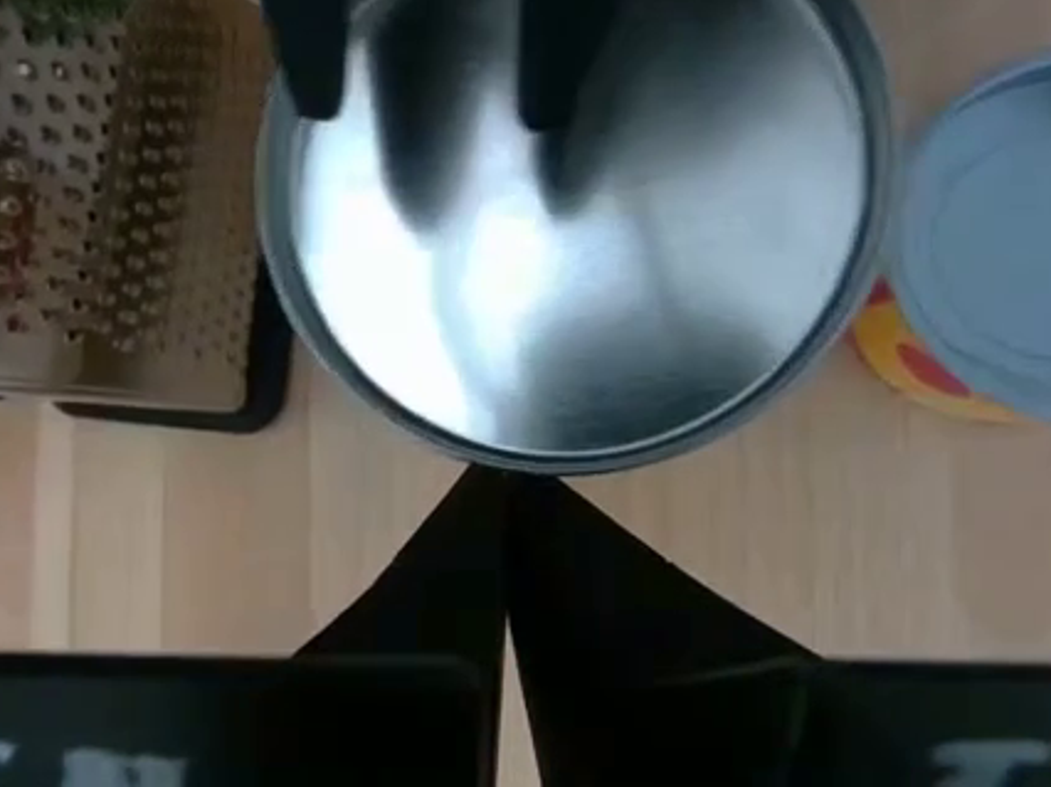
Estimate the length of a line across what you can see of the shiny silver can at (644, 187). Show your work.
Physical span ≈ 7.2 cm
Opposite edges: (260, 187), (889, 187)
Span in pixels = 889 − 260 = 629 px
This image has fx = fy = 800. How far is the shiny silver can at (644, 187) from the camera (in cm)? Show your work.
Depth = focal length × physical span ÷ span in pixels = 800 × 7.2 ÷ 629 = 9.2 cm
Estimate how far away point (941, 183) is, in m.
0.14
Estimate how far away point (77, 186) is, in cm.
16.2
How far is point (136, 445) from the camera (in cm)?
24.9
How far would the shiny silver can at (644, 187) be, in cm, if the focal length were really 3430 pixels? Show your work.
Depth = focal length × physical span ÷ span in pixels = 3430 × 7.2 ÷ 629 = 39.3 cm
